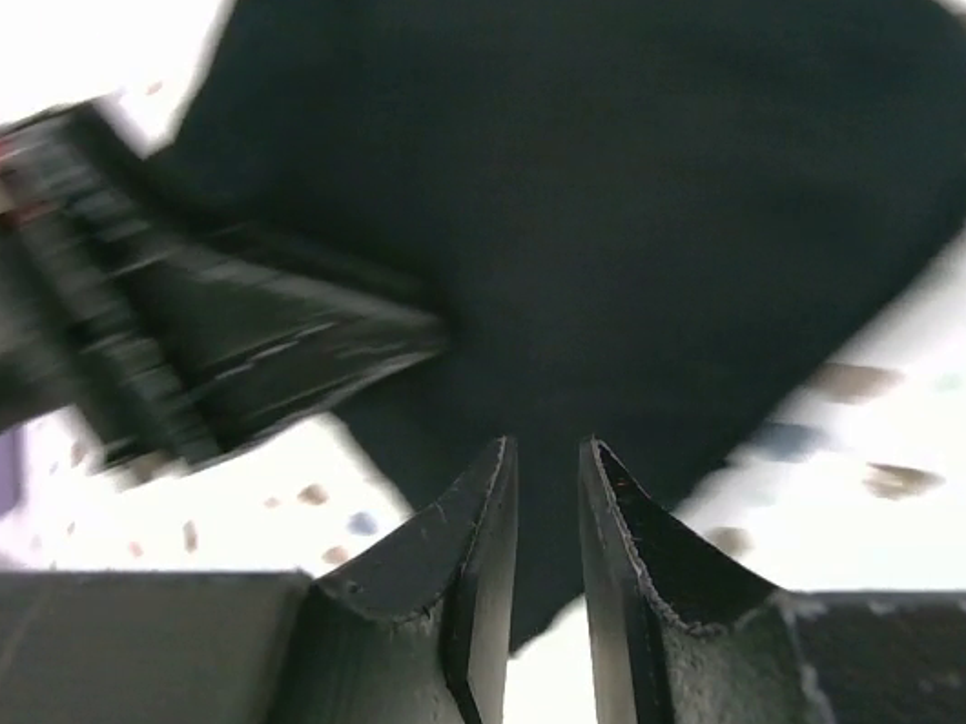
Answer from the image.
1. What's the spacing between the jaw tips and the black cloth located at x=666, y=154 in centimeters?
11.1 cm
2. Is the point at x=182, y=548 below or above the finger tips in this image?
below
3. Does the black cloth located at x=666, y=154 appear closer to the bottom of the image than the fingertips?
no
